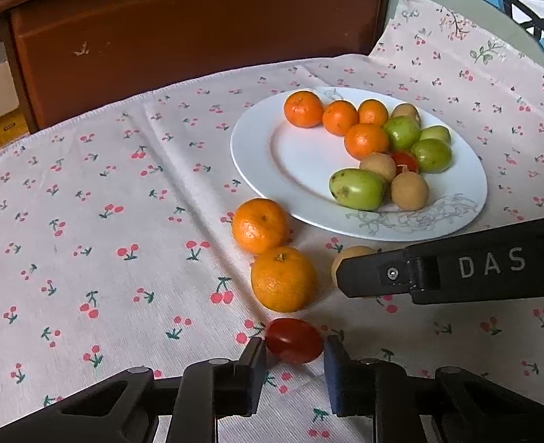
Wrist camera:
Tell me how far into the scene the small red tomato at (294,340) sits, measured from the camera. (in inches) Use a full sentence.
The small red tomato at (294,340) sits 5.7 inches from the camera.
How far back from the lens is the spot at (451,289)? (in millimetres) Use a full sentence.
The spot at (451,289) is at a depth of 95 millimetres.
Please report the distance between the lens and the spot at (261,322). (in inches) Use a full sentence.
The spot at (261,322) sits 7.2 inches from the camera.
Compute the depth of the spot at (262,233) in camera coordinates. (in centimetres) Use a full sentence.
The camera is separated from the spot at (262,233) by 20.2 centimetres.
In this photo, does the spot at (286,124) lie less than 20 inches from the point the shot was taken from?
yes
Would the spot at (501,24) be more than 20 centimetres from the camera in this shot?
yes
